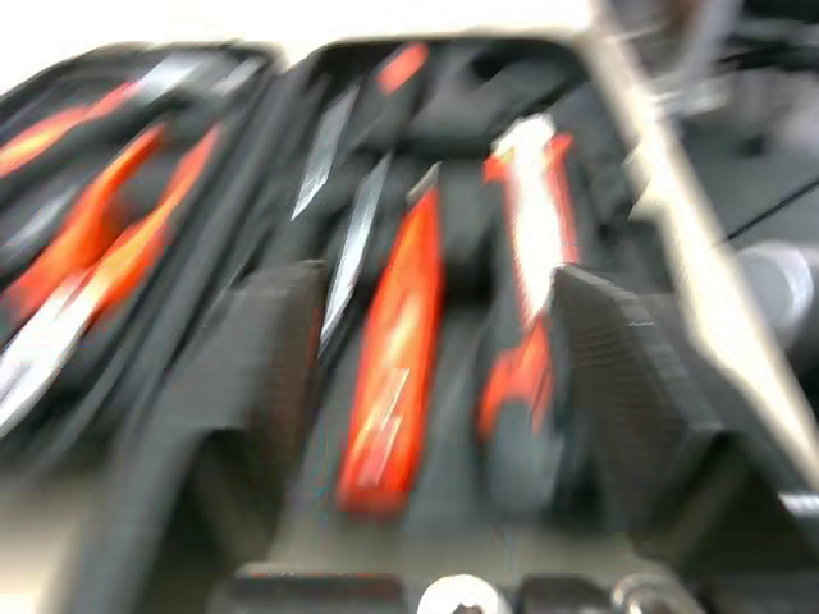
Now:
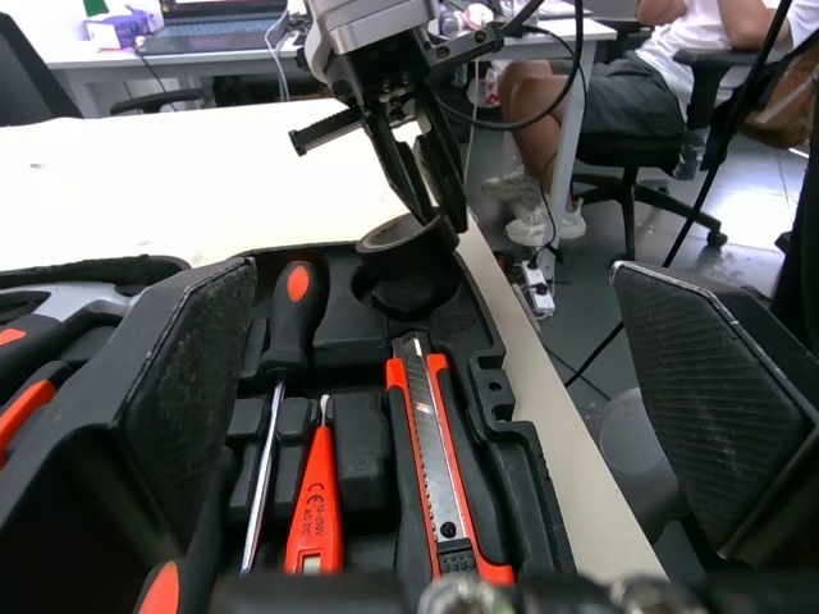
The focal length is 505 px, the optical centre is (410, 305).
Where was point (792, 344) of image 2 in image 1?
on the gripper
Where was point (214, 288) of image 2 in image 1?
on the gripper
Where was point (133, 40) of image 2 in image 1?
out of view
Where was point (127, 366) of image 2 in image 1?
on the gripper
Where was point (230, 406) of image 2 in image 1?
on the gripper
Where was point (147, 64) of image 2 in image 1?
out of view
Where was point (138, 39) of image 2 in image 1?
out of view
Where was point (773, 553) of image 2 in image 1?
on the gripper
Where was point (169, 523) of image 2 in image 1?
on the gripper
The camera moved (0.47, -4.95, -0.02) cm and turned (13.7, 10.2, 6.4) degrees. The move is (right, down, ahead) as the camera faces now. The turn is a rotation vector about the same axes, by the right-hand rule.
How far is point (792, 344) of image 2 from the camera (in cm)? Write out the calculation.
In image 1: it moves with the camera, so can't triangulate
Depth by eye ~ 6.4 cm
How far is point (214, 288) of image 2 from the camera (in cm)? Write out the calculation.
In image 1: it moves with the camera, so can't triangulate
Depth by eye ~ 7.8 cm
